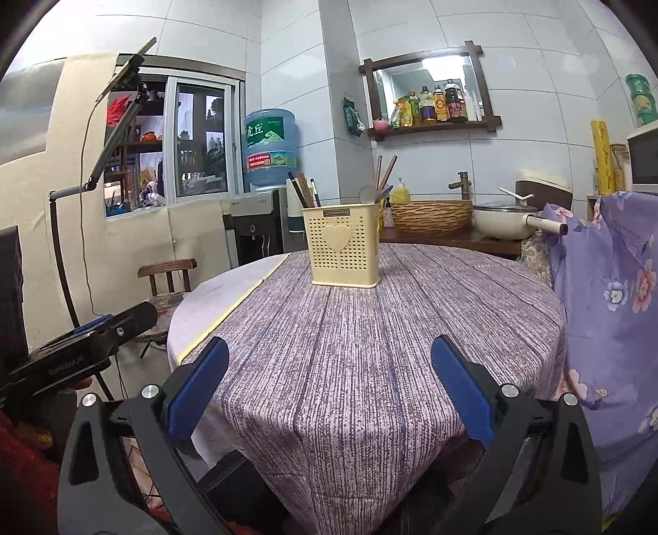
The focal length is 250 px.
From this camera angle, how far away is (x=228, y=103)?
1.131 meters

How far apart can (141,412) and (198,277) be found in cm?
118.8

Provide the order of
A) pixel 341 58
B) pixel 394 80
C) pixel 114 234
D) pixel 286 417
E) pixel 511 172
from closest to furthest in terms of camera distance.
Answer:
pixel 286 417, pixel 114 234, pixel 511 172, pixel 341 58, pixel 394 80

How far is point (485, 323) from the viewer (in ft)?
0.936

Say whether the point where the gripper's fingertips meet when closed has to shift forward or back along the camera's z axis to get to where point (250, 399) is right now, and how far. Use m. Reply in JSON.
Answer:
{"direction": "forward", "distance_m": 0.071}

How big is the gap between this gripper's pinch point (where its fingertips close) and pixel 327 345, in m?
0.170

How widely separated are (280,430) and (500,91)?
1.589 m

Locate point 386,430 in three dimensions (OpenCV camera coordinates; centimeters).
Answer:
(4.3, 12.4, 15.9)

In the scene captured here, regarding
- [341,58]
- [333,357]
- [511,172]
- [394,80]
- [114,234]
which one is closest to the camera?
[333,357]

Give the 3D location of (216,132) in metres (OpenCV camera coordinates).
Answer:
(-0.629, -0.742, 1.168)

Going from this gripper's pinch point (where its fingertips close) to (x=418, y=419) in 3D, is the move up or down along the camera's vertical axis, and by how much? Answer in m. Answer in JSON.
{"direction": "down", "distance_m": 0.082}

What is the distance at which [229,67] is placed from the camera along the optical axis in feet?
3.447

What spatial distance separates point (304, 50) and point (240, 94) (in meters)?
0.451

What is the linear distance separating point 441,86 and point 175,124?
55.11 inches

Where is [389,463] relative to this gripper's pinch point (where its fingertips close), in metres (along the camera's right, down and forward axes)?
(0.045, 0.118, 0.020)

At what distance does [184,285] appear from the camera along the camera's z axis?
955 millimetres

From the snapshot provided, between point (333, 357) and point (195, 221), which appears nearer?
point (333, 357)

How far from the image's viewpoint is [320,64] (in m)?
1.006

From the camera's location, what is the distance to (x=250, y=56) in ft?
3.733

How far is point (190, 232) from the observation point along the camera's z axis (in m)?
1.049

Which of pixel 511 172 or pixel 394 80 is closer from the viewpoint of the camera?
pixel 511 172

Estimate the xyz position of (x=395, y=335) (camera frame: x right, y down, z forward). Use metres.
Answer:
(0.081, 0.085, 0.296)

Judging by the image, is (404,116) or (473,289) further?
(404,116)

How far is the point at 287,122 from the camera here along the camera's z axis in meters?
1.072

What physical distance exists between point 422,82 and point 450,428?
1576 mm

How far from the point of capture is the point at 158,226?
2.992 feet

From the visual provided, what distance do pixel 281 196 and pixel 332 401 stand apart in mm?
981
